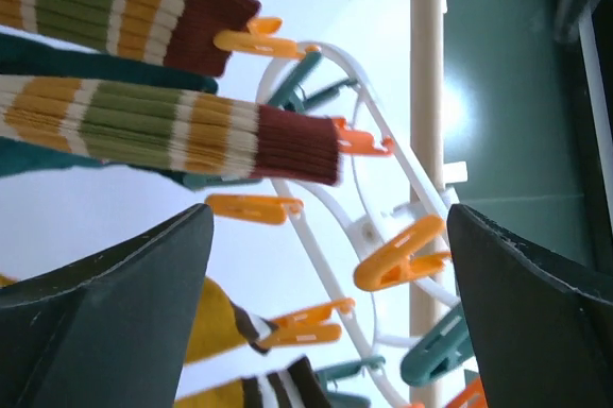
Ignoring left-right and up-down, how far ahead of the fingers along the approach axis is the orange clip at (303,327)? Answer in cm. 2.2 cm or so.
What direction, left or right, puts the gripper in line with the orange clip at (303,327)? The answer is left.
